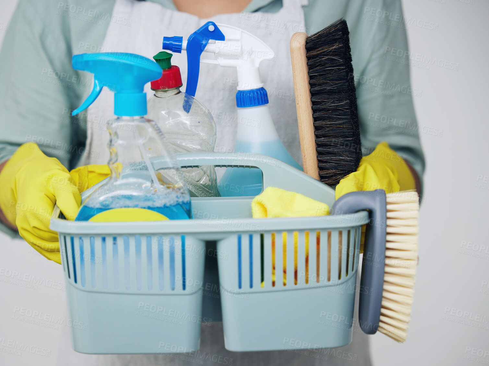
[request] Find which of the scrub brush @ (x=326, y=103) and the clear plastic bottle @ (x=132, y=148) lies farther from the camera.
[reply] The scrub brush
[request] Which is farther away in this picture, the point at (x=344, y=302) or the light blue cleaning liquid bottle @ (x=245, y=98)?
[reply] The light blue cleaning liquid bottle @ (x=245, y=98)
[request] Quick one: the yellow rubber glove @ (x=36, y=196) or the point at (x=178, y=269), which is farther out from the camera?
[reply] The yellow rubber glove @ (x=36, y=196)
